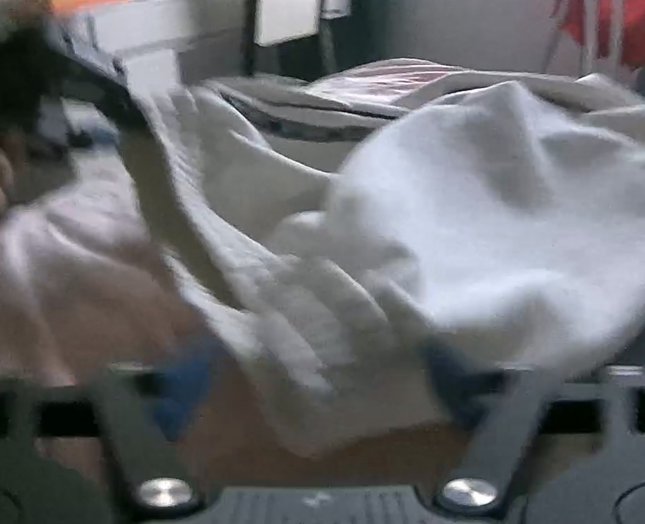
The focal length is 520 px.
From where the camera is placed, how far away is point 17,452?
6.0 centimetres

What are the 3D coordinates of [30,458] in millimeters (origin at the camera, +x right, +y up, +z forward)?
(-39, -27, 59)

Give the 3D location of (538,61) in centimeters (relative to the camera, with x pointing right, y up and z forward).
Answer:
(74.3, 67.9, 159.0)

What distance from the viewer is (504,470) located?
0.063 m

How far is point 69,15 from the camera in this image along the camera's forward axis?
1047 mm

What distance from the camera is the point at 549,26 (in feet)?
4.943

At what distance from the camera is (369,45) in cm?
193.5

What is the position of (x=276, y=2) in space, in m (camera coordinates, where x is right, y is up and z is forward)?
(-0.135, 0.758, 1.393)

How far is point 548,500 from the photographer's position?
0.054 m

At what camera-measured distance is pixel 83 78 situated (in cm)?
27.0

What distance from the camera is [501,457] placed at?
0.216ft

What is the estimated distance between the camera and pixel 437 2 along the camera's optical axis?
1744 mm

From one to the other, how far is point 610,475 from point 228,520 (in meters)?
0.048

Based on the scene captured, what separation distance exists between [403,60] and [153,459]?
0.804m
